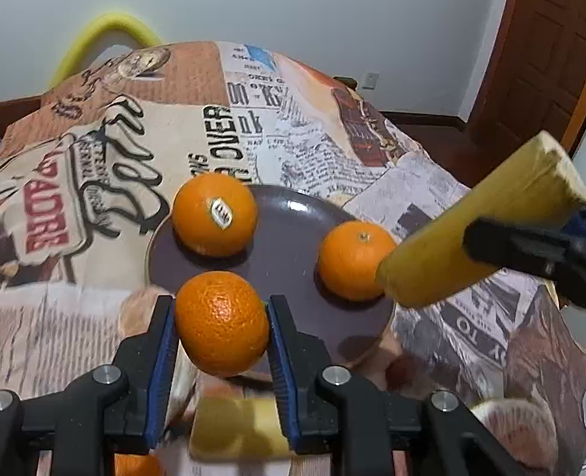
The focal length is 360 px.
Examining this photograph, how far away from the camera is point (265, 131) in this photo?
0.486 metres

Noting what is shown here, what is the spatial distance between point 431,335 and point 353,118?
1.360 ft

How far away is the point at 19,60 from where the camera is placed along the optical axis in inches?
38.11

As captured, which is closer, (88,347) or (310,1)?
(88,347)

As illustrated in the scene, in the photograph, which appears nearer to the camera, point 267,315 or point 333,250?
point 267,315

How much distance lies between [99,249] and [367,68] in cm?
178.8

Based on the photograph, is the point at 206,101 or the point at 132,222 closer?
the point at 132,222

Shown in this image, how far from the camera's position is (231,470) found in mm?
169

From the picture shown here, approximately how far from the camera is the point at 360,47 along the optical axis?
5.241 ft

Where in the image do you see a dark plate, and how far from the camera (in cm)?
(282,212), 33.2 cm

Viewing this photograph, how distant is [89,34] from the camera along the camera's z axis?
3.357 ft

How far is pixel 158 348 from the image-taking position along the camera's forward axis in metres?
0.086

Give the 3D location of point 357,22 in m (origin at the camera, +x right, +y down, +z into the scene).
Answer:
(0.349, -1.004, 1.491)

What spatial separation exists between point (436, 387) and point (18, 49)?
1.556 m

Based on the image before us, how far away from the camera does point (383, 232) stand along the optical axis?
0.908ft

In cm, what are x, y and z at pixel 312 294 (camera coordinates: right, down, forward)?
(1.6, 4.4, 28.0)

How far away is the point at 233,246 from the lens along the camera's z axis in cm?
26.5

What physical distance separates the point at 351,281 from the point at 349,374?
17.8 cm
